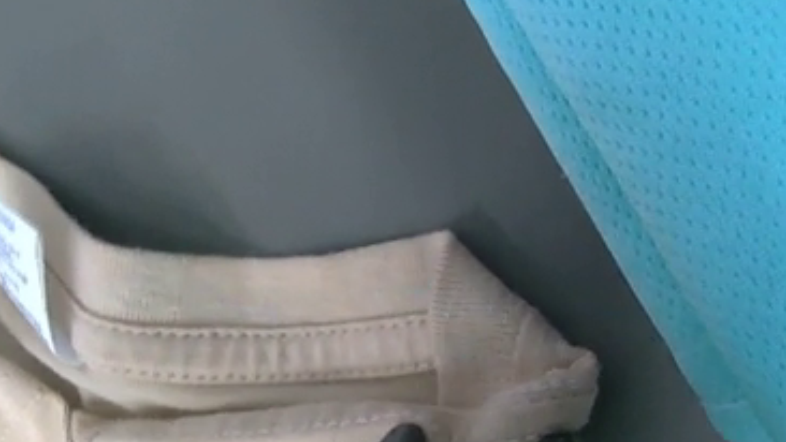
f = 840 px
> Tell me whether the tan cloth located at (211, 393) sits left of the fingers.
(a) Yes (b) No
(a) Yes
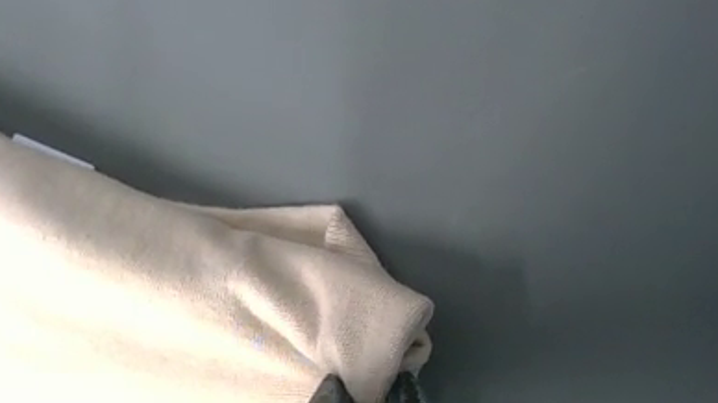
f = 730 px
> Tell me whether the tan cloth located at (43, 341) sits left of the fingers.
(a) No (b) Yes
(b) Yes
